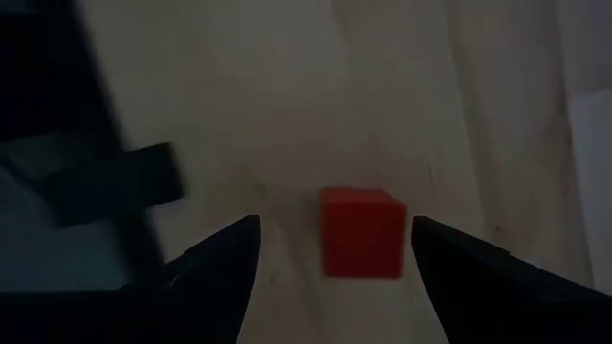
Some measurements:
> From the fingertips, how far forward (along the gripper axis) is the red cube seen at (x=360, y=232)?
9 millimeters
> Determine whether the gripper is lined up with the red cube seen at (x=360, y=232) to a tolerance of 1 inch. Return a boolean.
true
